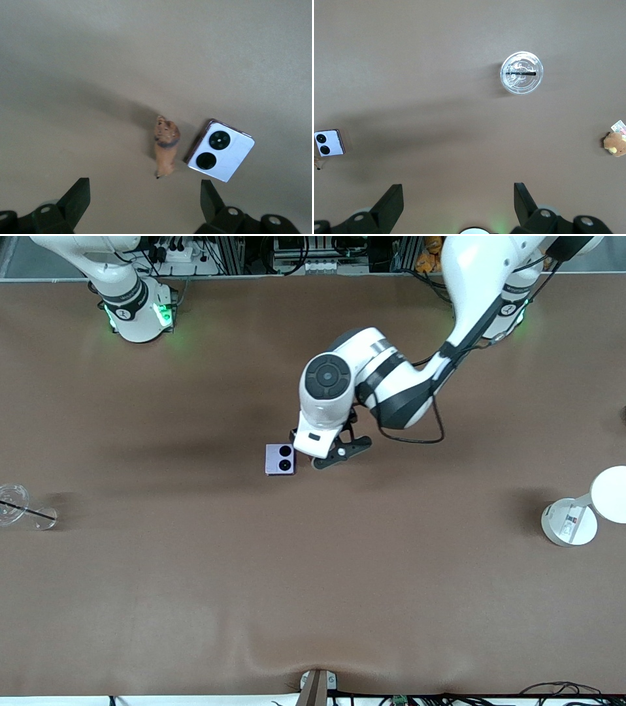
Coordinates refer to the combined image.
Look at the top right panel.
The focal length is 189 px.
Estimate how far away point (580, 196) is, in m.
0.656
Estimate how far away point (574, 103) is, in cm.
58.1
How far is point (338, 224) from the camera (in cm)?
70.4
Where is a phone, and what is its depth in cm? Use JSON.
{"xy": [329, 143], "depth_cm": 60.5}
